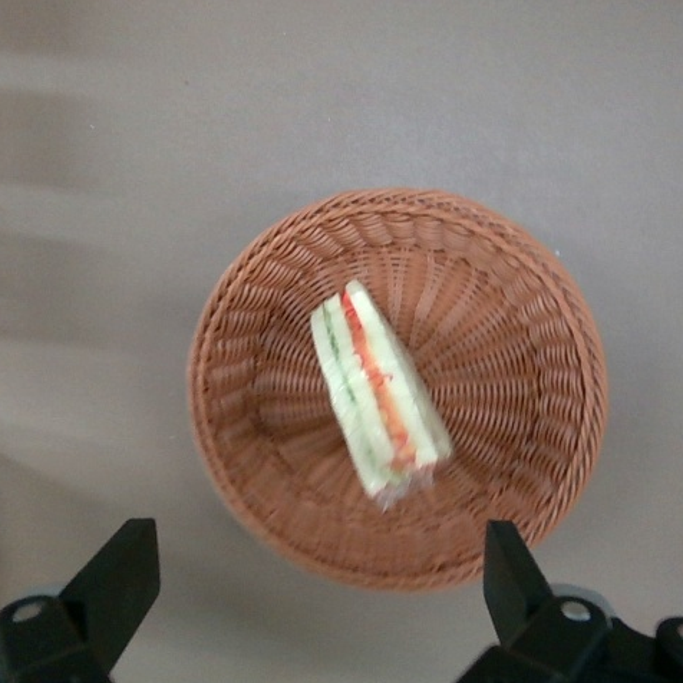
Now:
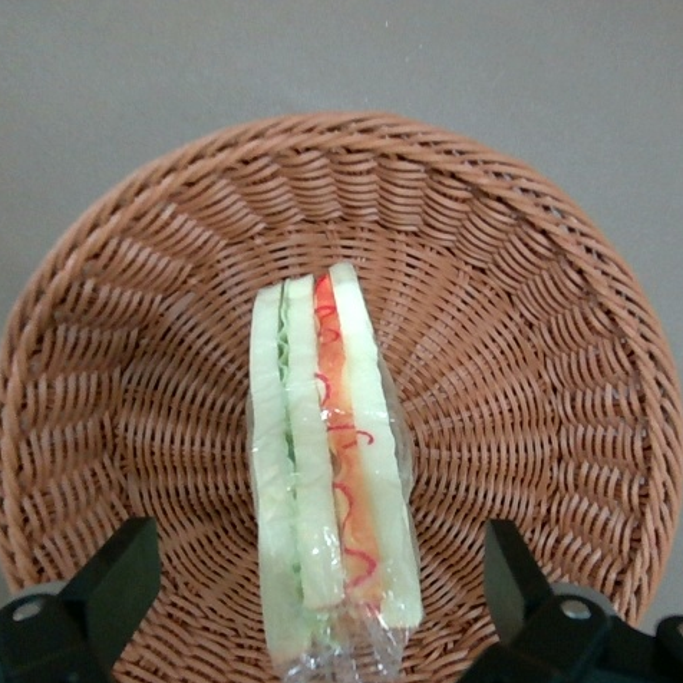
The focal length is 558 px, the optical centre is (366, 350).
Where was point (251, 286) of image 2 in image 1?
[306, 311]
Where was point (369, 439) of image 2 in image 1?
[390, 377]
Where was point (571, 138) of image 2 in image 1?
[472, 143]
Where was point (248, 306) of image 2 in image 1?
[309, 322]
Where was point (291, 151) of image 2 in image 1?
[299, 233]
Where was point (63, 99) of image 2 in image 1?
[165, 240]
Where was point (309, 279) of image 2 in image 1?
[336, 296]
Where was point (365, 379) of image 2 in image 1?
[380, 345]
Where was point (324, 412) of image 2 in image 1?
[363, 371]
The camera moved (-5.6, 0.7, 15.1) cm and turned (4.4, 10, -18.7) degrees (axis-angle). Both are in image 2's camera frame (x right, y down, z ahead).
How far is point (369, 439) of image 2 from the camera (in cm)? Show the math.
Same point in image 1: (390, 377)
Lens distortion: small
Without the rotation = (390, 377) rotated by (-4.4, -10, 18.7) degrees = (277, 410)
Parallax in x = 277 - 369 = -92 px
Pixels from centre = 277 - 366 = -89 px
Depth = (focal length × move right - pixels from centre × move ahead) / parallax = (558 × (-5.6) - (-89) × 15.1) / (-92) = (-3124.8 - (-1343.9)) / (-92) = -1780.9 / (-92) = 19.4 cm
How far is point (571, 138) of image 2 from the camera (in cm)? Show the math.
Same point in image 1: (472, 143)
Lens distortion: small
Without the rotation = (472, 143) rotated by (-4.4, -10, 18.7) degrees = (424, 222)
Parallax in x = 424 - 571 = -147 px
Pixels from centre = 424 - 366 = 58 px
Depth = (focal length × move right - pixels from centre × move ahead) / parallax = (558 × (-5.6) - 58 × 15.1) / (-147) = (-3124.8 - 875.8) / (-147) = -4000.6 / (-147) = 27.2 cm
